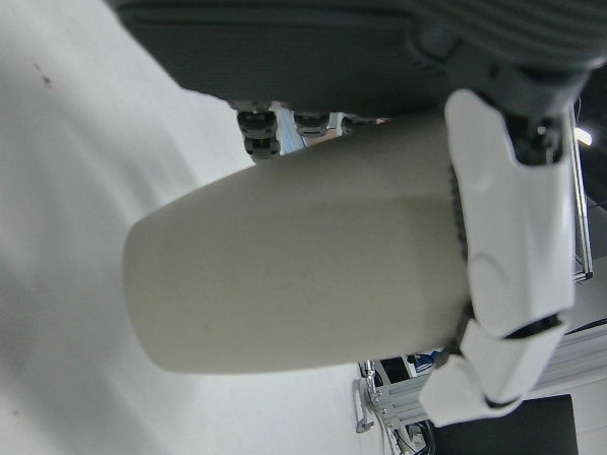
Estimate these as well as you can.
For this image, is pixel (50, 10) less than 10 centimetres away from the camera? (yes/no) no
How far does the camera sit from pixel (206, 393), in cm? 27.0 centimetres
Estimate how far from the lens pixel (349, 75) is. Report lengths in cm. 8.8 centimetres
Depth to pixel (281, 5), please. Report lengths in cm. 7.3 centimetres
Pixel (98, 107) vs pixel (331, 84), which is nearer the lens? pixel (331, 84)
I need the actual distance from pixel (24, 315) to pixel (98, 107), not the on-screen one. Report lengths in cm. 13.1 centimetres
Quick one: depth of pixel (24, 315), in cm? 16.7 centimetres
